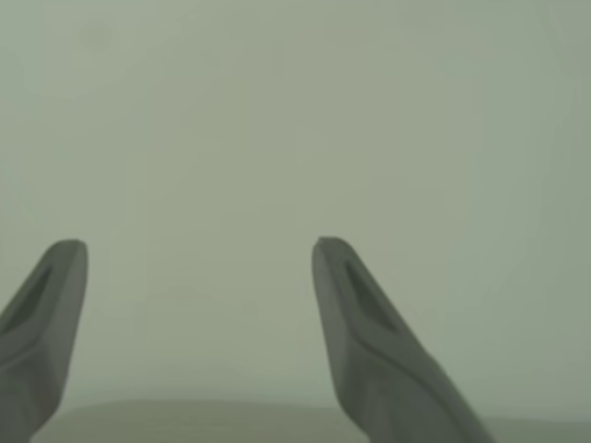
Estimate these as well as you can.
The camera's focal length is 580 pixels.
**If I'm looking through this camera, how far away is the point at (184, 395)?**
The point at (184, 395) is at a depth of 0.575 m.

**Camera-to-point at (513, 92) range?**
The point at (513, 92) lies at roughly 0.541 m from the camera.

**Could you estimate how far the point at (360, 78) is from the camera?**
Relative to the camera, the point at (360, 78) sits at a depth of 0.504 m.

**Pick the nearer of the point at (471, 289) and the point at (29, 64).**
Comparing how far the point at (471, 289) and the point at (29, 64) are from the camera, the nearer is the point at (29, 64).

